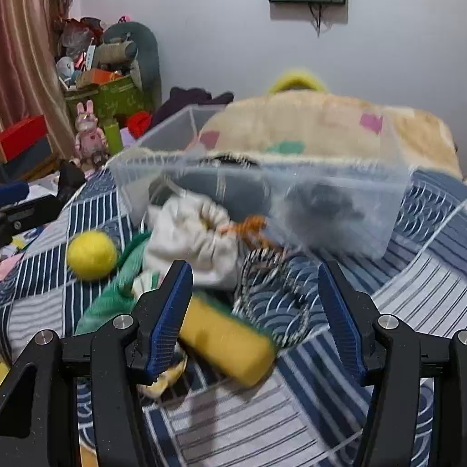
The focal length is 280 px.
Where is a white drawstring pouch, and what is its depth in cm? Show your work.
Pixel: (186, 224)
Endpoints: (151, 234), (238, 243)
Size in pixels = sqrt((238 - 151)^2 + (243 - 234)^2) = 87 px
Actual size: about 5.9 cm
Depth = focal length * actual size / size in pixels = 280 * 5.9 / 87 = 19.0 cm
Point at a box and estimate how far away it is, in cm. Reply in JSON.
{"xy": [27, 130], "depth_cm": 82.2}
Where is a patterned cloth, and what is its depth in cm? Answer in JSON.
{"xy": [449, 272], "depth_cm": 17.2}
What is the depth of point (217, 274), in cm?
17.4
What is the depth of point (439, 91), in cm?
120.2
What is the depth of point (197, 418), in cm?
12.6
